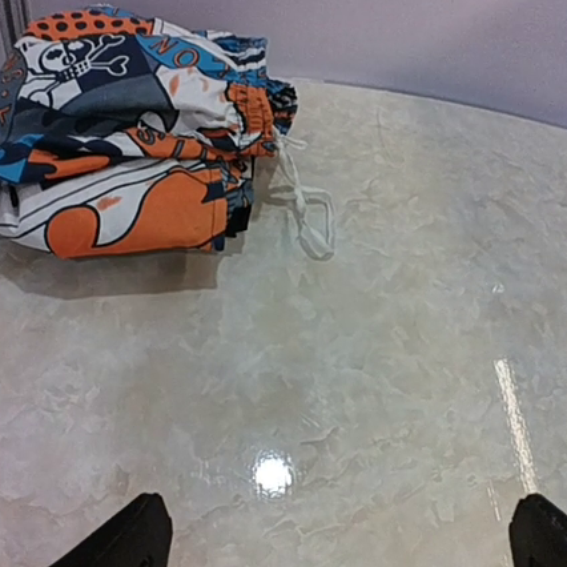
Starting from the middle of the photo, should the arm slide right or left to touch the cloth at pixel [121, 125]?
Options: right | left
left
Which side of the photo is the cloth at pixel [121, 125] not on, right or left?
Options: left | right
right
